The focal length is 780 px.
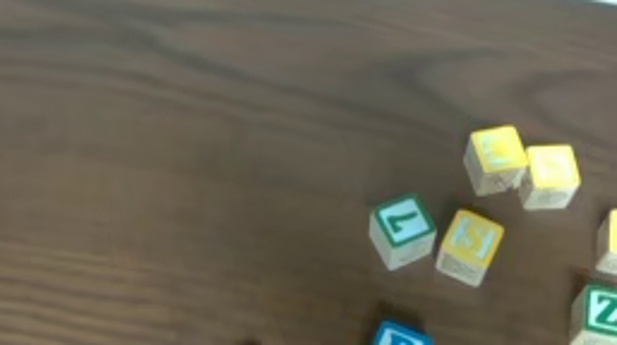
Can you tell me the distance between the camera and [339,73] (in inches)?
21.80

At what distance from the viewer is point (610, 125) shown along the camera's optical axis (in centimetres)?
52.8

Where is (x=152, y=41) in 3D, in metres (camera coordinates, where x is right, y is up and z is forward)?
(-0.105, 0.089, 0.569)

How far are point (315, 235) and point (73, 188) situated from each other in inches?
6.02

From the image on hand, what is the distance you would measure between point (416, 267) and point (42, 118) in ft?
0.856

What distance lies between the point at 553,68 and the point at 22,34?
0.370 m

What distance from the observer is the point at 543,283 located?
46.7cm

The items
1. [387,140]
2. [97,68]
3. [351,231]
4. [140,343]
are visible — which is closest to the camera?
[140,343]

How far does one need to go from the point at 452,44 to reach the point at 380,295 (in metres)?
0.204

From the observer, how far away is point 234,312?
1.519 feet

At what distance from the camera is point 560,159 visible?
1.569 feet

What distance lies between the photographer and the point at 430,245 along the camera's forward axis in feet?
1.530

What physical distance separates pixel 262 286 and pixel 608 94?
0.921 feet

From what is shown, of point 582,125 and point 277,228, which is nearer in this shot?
point 277,228

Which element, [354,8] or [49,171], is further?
[354,8]

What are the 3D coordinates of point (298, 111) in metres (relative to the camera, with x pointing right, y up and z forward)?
(-0.005, 0.040, 0.537)

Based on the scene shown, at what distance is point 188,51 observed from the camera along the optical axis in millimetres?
565

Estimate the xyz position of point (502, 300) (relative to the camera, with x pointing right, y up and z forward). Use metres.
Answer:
(0.119, -0.078, 0.462)

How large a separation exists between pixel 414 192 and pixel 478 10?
0.547 ft

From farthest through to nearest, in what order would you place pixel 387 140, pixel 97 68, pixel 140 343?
pixel 97 68, pixel 387 140, pixel 140 343

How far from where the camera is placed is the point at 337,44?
0.567 meters

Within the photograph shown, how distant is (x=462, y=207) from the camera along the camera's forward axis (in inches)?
19.52

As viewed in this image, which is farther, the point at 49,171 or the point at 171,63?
the point at 171,63
